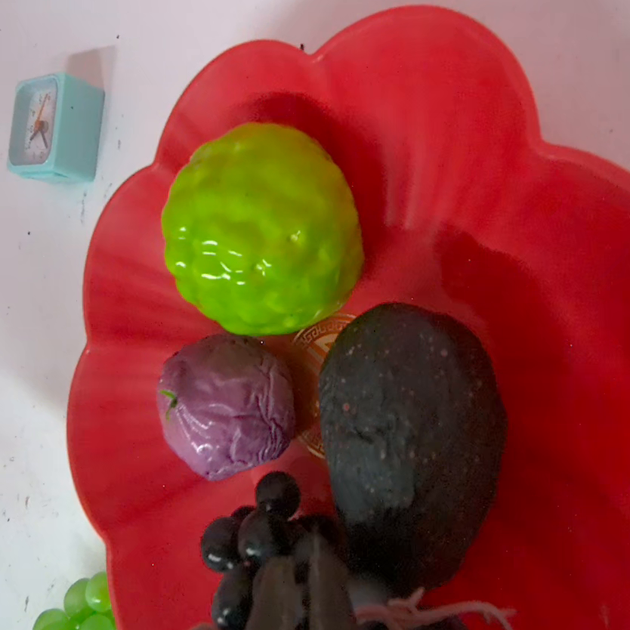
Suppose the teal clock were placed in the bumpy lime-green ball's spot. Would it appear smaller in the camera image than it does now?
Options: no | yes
no
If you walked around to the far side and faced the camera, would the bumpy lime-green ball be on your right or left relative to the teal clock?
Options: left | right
left
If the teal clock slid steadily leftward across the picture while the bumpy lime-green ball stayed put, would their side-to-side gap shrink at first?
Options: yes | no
no
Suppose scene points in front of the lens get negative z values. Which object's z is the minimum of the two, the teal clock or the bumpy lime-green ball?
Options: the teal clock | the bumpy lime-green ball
the teal clock
